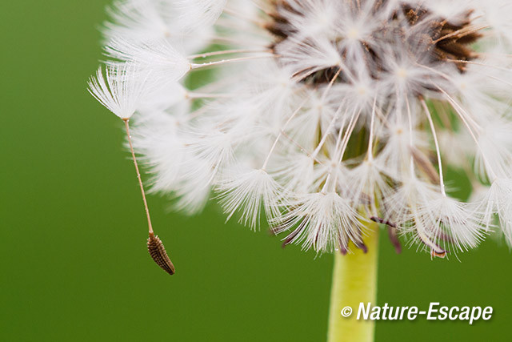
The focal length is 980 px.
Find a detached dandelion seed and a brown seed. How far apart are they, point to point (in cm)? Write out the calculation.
Detached dandelion seed: at (124, 108), depth ≈ 7.7 cm
Brown seed: at (159, 254), depth ≈ 7.6 cm
Offset across the image ≈ 1.2 cm
Depth offset = 7.7 − 7.6 = 0.1 cm
Distance = √(offset across the image² + depth offset²) = √(1.2² + 0.1²) = 1.2 cm
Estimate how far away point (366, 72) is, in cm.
7.8
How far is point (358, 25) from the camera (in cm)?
7.7
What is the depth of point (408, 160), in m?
0.08
